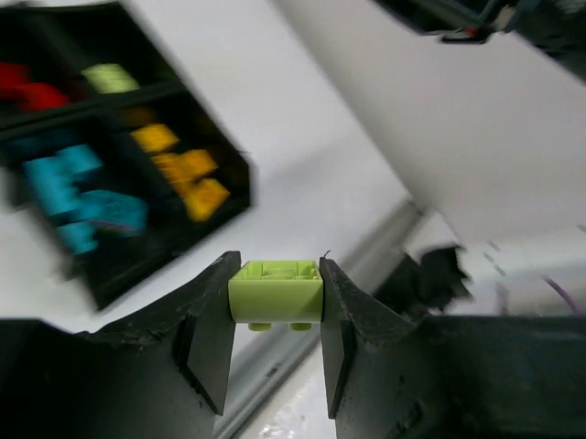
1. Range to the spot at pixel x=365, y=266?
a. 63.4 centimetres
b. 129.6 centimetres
a. 63.4 centimetres
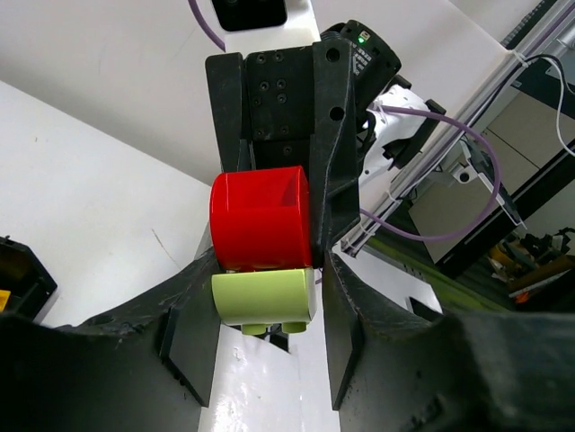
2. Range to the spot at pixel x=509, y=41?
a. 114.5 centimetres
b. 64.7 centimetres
b. 64.7 centimetres
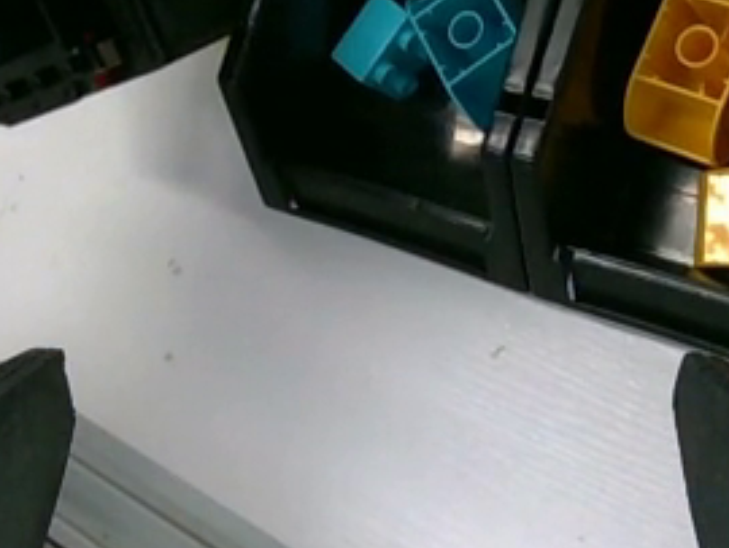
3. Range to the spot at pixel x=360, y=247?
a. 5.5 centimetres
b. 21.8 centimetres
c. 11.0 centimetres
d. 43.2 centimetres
d. 43.2 centimetres
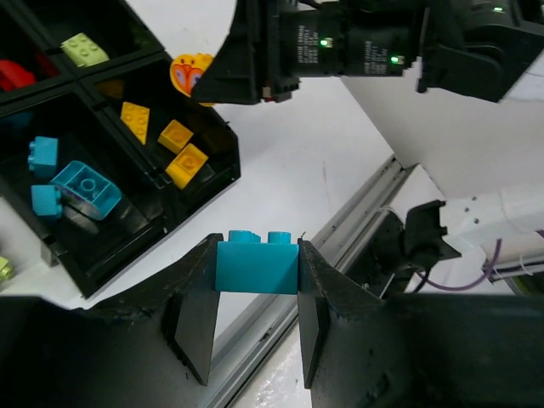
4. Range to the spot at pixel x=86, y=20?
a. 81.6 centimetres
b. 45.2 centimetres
b. 45.2 centimetres
